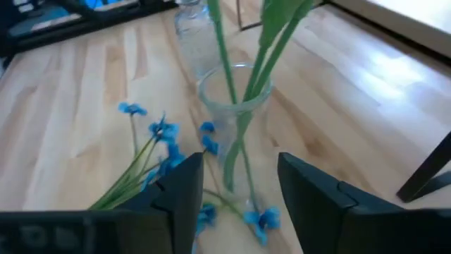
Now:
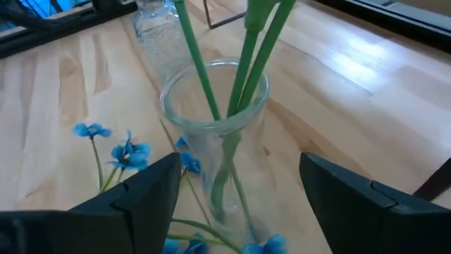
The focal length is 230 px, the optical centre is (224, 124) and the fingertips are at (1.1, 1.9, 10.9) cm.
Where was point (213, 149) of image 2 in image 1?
[230, 126]
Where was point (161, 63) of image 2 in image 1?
[194, 58]
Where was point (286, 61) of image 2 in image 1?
[306, 66]
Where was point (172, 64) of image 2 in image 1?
[203, 60]
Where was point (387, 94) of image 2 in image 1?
[394, 106]
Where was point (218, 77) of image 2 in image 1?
[240, 75]
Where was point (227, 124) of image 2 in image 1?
[241, 107]
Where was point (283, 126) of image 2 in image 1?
[293, 124]
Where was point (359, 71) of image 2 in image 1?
[372, 83]
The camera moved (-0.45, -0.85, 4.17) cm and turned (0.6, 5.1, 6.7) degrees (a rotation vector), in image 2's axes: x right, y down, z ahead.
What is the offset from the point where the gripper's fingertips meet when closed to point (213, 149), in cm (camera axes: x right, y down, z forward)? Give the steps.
Same point in image 1: (230, 126)
Lens distortion: small
Corrected for the turn = (230, 126) rotated by (-0.6, -5.1, -6.7) degrees = (210, 129)
Shift in y = 129 - 149 = -20 px
Pixels from centre = 129 - 124 = 5 px
Depth = (focal length * move down - pixels from centre * move ahead) / shift = (230 * (-0.85) - 5 * 4.17) / (-20) = (-195.5 - 20.85) / (-20) = -216.35 / (-20) = 10.8 cm
Right of the camera = (x - centre x) * depth / focal length = (213 - 224) * 10.8 / 230 = -0.5 cm
Down from the camera = (y - centre y) * depth / focal length = (149 - 124) * 10.8 / 230 = 1.2 cm
Offset = (right, down, depth) - fingertips = (-0.5, 1.2, 10.8) - (1.1, 1.9, 10.9) = (-1.6, -0.7, -0.1) cm
Between the fingers? yes
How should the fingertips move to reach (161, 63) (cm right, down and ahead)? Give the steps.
Same point in image 1: (194, 58)
Lens distortion: small
Corrected for the turn = (194, 58) rotated by (-0.6, -5.1, -6.7) degrees = (166, 65)
Shift in x = 166 - 161 = 5 px, too small to triangulate
Estimated depth: about 30.1 cm
Right of the camera = (x - centre x) * depth / focal length = (161 - 224) * 30.1 / 230 = -8.2 cm
Down from the camera = (y - centre y) * depth / focal length = (63 - 124) * 30.1 / 230 = -8.0 cm
Offset = (right, down, depth) - fingertips = (-8.2, -8.0, 30.1) - (1.1, 1.9, 10.9) = (-9.3, -9.9, 19.2) cm
Between the fingers? no
